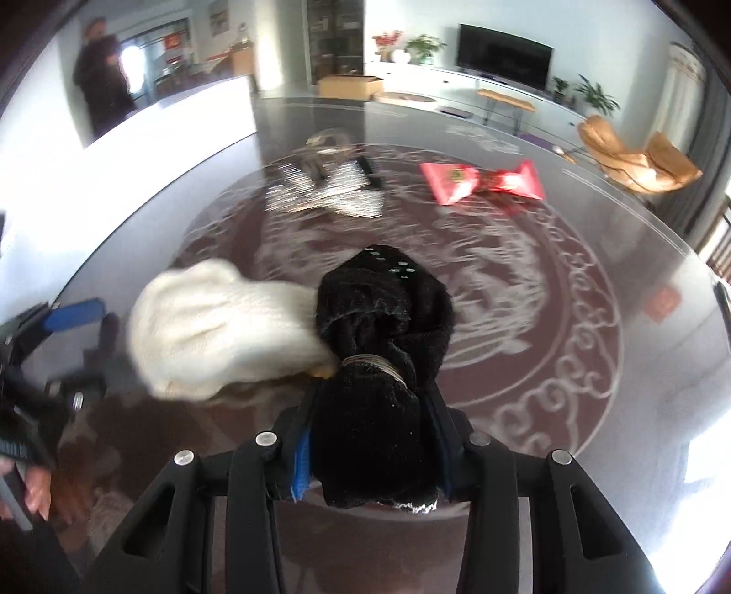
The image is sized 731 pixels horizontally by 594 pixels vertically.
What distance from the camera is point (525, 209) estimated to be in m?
0.202

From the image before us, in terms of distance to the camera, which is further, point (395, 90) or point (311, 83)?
point (311, 83)

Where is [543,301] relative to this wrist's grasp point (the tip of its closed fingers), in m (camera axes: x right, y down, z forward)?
(0.104, -0.044, 0.018)

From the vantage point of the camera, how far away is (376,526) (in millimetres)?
85

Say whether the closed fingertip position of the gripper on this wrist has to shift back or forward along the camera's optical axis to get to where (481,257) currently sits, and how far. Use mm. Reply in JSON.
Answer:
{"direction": "forward", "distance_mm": 37}

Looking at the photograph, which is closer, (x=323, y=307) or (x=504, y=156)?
(x=323, y=307)

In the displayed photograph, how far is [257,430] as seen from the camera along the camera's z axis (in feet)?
0.351

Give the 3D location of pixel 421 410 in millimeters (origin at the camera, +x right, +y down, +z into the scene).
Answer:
(16, 30, 83)

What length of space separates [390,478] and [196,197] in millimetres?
281

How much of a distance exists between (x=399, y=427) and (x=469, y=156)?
0.964 ft

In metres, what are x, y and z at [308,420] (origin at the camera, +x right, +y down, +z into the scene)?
(-0.018, 0.031, 0.077)

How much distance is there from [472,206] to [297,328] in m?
0.168

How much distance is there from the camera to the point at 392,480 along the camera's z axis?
0.225 feet

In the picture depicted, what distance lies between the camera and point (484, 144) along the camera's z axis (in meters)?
0.291

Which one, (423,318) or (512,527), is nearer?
(512,527)

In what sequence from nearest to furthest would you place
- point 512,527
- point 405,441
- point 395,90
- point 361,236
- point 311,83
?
point 512,527
point 405,441
point 361,236
point 395,90
point 311,83

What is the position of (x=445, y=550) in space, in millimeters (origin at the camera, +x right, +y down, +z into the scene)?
(29, 92, 78)

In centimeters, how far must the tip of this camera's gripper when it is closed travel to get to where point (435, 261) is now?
8.5

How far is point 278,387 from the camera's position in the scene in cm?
11.9

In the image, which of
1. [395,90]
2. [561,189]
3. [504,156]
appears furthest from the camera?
[395,90]

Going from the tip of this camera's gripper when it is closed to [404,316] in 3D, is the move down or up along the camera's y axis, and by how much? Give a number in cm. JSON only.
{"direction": "up", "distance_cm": 3.6}

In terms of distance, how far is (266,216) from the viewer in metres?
0.191

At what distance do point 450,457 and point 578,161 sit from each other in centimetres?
232.5

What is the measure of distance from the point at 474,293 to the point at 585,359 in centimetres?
7.9

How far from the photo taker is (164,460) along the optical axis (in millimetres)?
93

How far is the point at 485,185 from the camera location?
0.206m

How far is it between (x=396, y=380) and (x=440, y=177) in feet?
0.591
